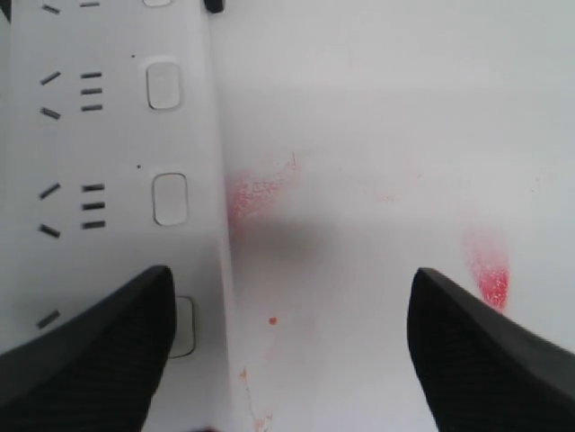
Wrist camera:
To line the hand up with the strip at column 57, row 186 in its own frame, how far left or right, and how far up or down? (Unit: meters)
Left 0.078m / up 0.025m
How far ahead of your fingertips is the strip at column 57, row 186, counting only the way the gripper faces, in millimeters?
42mm
